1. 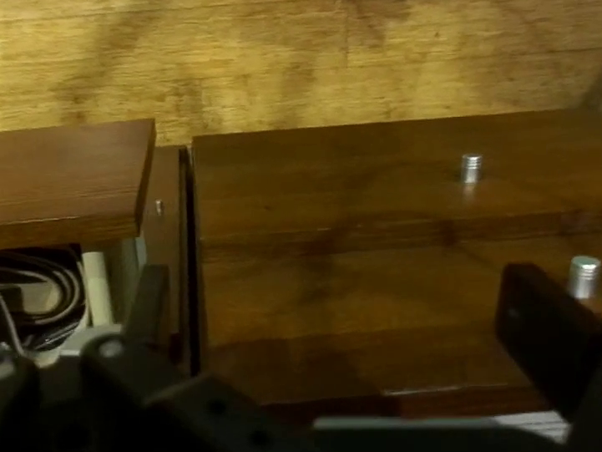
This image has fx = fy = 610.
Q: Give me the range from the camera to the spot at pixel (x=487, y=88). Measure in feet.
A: about 4.5 ft
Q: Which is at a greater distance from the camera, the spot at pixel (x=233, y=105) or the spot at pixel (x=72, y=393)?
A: the spot at pixel (x=233, y=105)
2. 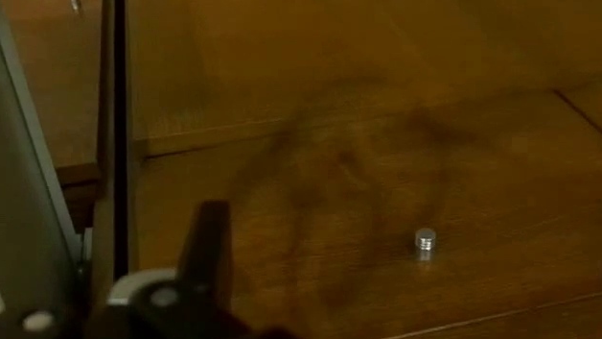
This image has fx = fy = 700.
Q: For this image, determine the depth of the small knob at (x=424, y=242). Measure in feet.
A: about 1.4 ft
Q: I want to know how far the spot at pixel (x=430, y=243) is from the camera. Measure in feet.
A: about 1.4 ft
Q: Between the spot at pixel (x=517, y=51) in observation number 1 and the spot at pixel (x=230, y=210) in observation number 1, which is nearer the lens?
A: the spot at pixel (x=230, y=210) in observation number 1
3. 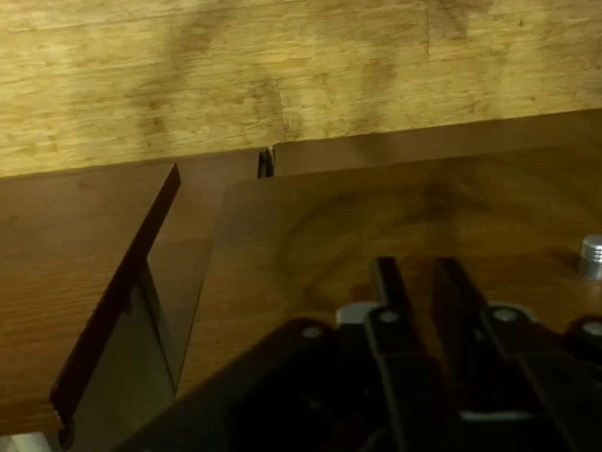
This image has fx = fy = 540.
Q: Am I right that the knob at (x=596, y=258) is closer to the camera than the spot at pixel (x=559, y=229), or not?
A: yes
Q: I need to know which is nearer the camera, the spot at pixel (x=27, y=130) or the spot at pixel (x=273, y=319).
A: the spot at pixel (x=273, y=319)
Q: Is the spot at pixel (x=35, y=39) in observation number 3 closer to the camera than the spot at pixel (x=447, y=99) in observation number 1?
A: yes
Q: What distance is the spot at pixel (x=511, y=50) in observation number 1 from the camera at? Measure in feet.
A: about 4.4 ft
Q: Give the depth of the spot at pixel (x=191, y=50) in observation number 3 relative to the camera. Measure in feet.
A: about 3.5 ft
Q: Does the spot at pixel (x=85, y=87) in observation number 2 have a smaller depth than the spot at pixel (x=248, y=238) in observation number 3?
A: no
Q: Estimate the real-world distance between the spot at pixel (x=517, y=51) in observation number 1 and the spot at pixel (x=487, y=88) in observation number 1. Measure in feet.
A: about 0.3 ft
